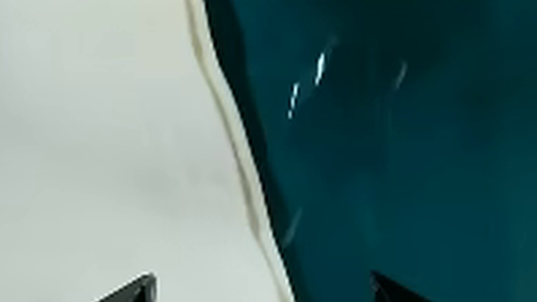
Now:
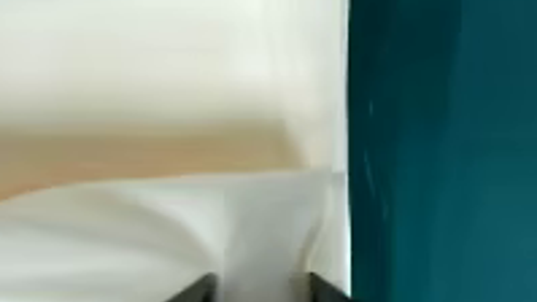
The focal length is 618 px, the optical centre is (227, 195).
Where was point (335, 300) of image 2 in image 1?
on the gripper
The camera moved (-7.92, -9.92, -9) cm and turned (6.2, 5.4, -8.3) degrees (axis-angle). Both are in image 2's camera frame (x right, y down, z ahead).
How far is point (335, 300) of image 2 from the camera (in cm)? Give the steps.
In image 1: it moves with the camera, so can't triangulate
Estimated depth ≈ 14.2 cm
